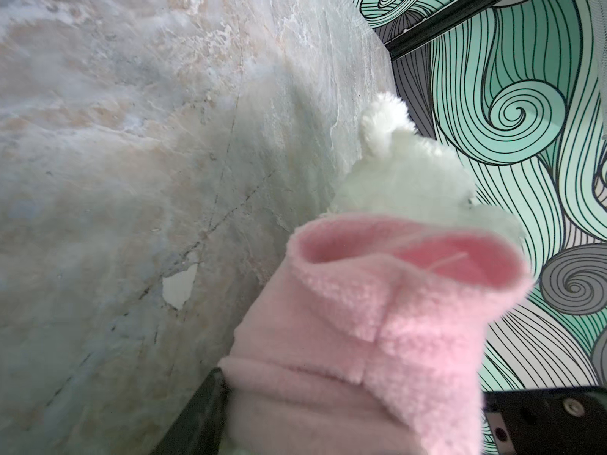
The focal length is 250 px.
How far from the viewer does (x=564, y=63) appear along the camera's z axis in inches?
19.84

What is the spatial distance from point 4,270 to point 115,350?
0.042 m

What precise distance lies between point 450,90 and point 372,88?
0.891ft

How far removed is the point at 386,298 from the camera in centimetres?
6.4

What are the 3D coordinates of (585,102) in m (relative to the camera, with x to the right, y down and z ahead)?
(0.489, -0.204, 0.498)

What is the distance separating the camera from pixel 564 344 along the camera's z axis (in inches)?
21.70

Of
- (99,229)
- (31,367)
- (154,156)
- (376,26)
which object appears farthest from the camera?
(376,26)

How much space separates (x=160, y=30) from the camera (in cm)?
12.5

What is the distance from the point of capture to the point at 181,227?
11.7 centimetres

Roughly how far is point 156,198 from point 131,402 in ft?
0.250

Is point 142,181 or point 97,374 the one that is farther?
point 142,181

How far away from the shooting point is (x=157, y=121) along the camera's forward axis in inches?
4.56

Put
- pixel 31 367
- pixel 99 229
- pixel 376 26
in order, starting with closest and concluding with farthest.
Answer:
pixel 31 367
pixel 99 229
pixel 376 26

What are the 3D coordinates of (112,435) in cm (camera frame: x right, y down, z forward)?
(-6.8, 6.9, 8.3)

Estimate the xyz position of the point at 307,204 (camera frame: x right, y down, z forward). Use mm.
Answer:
(2, -17, 212)

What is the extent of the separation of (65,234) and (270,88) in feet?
0.532

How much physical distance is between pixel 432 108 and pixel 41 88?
681 millimetres

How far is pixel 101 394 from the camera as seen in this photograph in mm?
82

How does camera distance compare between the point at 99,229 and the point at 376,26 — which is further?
the point at 376,26

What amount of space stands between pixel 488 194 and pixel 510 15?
314mm

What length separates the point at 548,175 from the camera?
0.532 m

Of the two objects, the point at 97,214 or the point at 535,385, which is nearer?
the point at 97,214

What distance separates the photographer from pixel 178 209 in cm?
11.7
